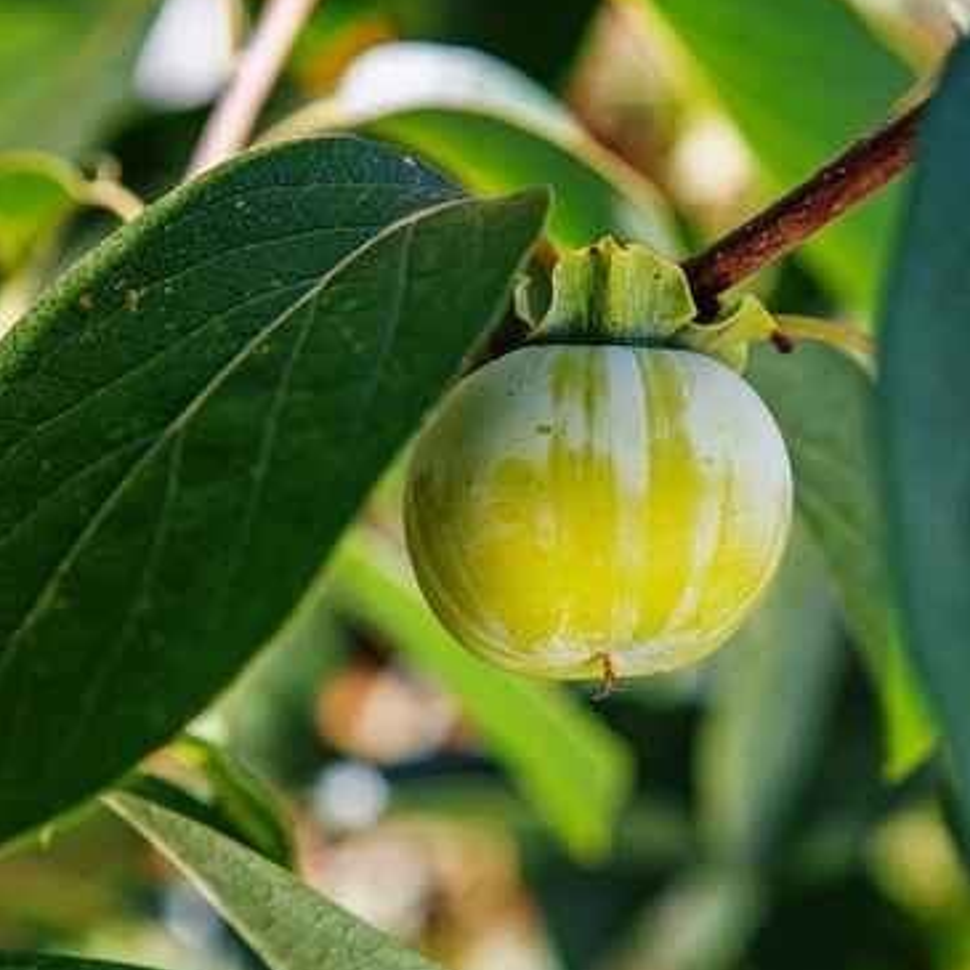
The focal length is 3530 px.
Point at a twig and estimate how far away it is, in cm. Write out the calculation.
Pixel: (803, 208)
Opposite edges: (692, 293), (926, 107)
Size in pixels = √((926 − 692)² + (293 − 107)²) = 299 px
True size ≈ 2.8 cm
Depth = focal length × true size / size in pixels = 3530 × 2.8 / 299 = 33.1 cm
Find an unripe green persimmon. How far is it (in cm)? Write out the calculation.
Pixel: (599, 508)
Opposite edges: (407, 535), (787, 482)
Size in pixels = √((787 − 407)² + (535 − 482)²) = 384 px
True size ≈ 3.6 cm
Depth = focal length × true size / size in pixels = 3530 × 3.6 / 384 = 33.1 cm
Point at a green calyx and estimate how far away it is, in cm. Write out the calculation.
Pixel: (639, 306)
Opposite edges: (519, 285), (777, 333)
Size in pixels = √((777 − 519)² + (333 − 285)²) = 262 px
True size ≈ 2.5 cm
Depth = focal length × true size / size in pixels = 3530 × 2.5 / 262 = 33.7 cm
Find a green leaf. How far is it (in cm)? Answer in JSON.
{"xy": [150, 485], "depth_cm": 30.2}
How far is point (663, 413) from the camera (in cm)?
32.7
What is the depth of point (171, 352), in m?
0.31
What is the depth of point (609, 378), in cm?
32.7
